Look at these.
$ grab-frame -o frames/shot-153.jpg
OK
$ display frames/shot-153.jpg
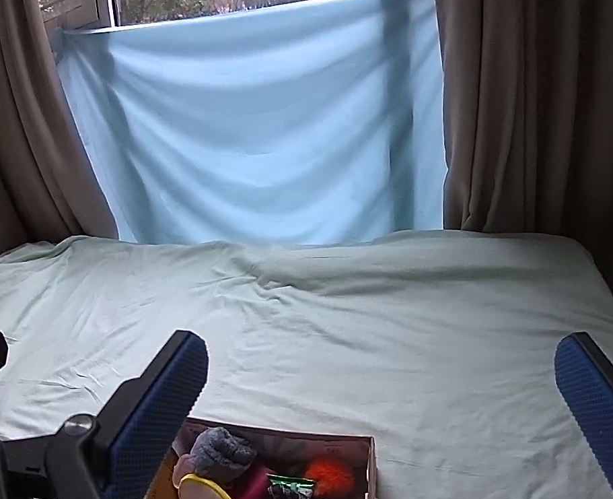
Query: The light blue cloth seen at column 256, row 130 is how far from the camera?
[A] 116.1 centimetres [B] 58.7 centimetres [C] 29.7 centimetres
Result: A
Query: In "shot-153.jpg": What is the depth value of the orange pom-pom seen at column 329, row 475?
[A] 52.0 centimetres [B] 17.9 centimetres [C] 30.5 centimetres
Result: A
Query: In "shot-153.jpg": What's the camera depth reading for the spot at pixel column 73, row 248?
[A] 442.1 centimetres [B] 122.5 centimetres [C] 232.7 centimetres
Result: B
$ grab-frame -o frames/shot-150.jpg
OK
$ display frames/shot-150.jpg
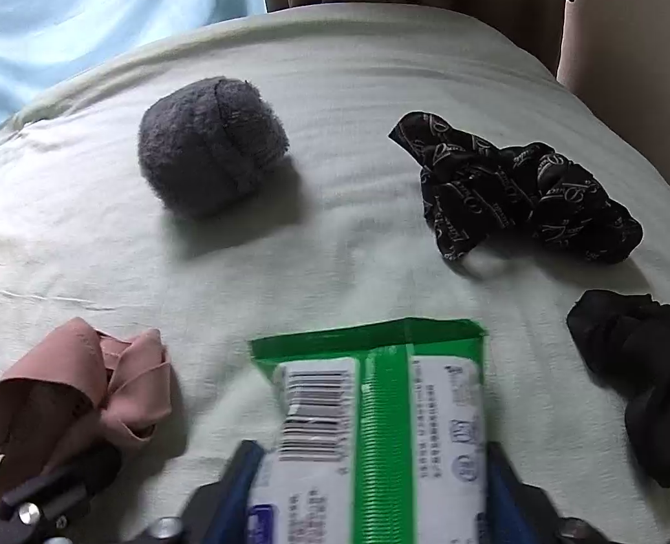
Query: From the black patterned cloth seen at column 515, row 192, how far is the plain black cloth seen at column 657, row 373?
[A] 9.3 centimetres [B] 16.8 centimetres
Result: A
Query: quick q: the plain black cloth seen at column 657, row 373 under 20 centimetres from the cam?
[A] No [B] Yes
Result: B
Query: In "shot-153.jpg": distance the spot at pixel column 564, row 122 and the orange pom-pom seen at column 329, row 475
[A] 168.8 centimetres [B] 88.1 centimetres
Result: B
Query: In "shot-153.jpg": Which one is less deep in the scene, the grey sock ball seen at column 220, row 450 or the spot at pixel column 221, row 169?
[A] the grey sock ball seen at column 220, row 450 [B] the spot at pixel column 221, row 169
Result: A
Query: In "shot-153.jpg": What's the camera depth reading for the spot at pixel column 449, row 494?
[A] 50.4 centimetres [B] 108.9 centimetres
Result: A
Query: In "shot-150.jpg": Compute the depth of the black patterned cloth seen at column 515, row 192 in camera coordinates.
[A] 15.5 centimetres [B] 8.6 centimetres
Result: A
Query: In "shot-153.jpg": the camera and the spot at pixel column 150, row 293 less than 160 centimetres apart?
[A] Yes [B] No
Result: A
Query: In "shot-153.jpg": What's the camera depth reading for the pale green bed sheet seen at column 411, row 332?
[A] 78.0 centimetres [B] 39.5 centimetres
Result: A
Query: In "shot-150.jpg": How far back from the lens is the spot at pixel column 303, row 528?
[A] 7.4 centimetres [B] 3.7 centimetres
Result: A
